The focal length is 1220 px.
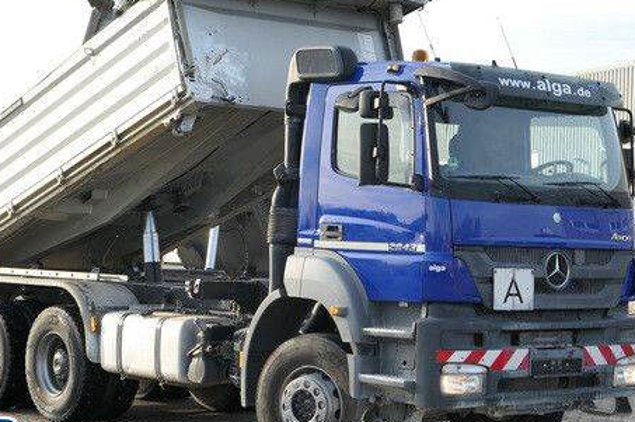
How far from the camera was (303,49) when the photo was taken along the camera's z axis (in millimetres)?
8871

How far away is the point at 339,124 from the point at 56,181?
10.8 ft

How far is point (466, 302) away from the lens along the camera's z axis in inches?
313

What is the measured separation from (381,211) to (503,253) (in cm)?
85

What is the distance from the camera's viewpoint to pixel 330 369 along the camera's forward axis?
8263mm

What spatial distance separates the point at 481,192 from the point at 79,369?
4.22m

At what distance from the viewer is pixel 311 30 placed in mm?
10225

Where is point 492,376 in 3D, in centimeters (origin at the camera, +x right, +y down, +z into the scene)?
(113, 107, 789)

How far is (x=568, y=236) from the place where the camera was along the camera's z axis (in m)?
8.32

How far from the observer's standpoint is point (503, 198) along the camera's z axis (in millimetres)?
8086

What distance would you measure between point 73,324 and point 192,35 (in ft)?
9.37

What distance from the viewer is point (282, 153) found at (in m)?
10.5

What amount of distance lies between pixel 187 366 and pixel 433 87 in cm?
308

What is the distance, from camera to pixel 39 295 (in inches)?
450

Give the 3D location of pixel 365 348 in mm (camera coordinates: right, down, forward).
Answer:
(315, 907, 8080)

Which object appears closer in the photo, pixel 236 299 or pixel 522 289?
pixel 522 289

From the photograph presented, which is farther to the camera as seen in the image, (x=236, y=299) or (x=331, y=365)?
(x=236, y=299)

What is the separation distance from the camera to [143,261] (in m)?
11.5

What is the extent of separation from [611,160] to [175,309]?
12.7 ft

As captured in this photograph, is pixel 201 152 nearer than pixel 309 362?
No

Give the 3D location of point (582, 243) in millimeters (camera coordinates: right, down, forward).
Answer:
(1820, 221, 8397)
